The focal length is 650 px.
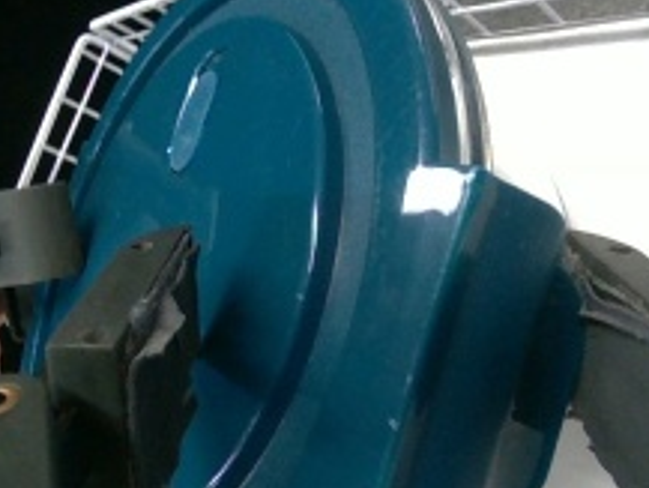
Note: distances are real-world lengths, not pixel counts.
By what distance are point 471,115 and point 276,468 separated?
0.162ft

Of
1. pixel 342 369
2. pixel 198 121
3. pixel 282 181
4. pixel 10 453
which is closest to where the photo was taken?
pixel 10 453

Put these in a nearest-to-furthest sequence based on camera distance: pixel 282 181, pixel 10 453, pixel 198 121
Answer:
pixel 10 453 → pixel 282 181 → pixel 198 121

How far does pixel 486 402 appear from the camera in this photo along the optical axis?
7.2 centimetres

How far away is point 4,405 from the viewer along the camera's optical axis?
6.1cm

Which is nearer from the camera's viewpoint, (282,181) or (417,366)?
(417,366)

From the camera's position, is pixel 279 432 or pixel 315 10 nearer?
pixel 279 432

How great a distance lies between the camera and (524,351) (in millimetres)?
76

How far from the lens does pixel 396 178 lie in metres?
0.077

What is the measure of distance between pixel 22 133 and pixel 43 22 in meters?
0.196

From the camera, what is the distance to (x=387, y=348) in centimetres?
7.1

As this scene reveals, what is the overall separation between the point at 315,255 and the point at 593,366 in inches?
1.47

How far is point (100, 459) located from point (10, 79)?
46.71 inches

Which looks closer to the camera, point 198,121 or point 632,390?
point 632,390

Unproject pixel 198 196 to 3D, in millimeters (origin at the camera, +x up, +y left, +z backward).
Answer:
(9, 24, -122)

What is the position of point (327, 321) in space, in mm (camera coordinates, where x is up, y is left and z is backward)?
(-10, 0, -82)

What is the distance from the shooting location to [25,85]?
1115 millimetres

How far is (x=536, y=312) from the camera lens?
7.7 cm

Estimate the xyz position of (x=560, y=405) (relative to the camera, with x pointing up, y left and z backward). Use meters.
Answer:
(-0.021, -0.031, -0.085)

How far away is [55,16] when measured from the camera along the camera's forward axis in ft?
3.712

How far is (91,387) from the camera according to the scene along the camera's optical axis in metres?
0.066

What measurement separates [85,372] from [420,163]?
0.043m

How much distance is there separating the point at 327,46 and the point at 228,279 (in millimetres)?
39
